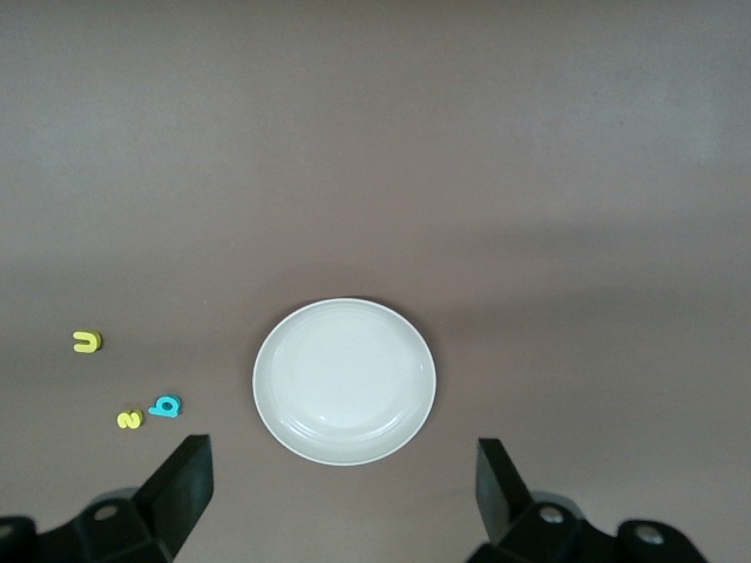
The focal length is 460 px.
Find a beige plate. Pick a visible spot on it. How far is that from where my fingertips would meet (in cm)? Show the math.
Where the fingertips would meet: at (348, 448), depth ≈ 16.4 cm
Beige plate: at (345, 380), depth ≈ 51.5 cm
Forward = object depth − fingertip depth = 51.5 − 16.4 = 35.1 cm
Right of the fingertips ≈ -2.6 cm
Down from the fingertips ≈ 5.0 cm
Distance = √(forward² + right² + down²) = √(35.1² + (-2.6)² + 5.0²) = 35.5 cm
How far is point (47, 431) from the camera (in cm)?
51.5
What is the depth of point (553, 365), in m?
0.52
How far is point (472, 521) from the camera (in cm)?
57.0
